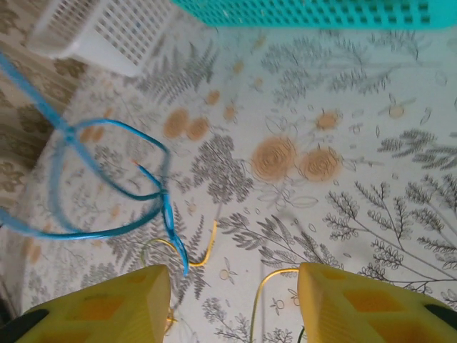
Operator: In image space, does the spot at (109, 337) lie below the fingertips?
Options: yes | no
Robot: yes
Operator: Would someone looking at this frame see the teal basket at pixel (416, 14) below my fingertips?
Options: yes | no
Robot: no
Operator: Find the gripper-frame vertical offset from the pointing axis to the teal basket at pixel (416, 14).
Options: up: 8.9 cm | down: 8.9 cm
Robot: up: 8.9 cm
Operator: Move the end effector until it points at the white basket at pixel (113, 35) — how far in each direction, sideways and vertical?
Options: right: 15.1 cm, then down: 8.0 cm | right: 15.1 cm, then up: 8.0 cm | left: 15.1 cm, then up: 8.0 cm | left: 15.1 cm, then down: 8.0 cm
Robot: left: 15.1 cm, then up: 8.0 cm
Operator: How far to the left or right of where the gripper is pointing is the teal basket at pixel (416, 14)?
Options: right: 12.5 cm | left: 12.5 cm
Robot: right: 12.5 cm
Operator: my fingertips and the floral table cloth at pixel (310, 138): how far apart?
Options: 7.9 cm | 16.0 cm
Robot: 16.0 cm
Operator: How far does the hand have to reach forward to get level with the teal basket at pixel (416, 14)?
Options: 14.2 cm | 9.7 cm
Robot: 14.2 cm
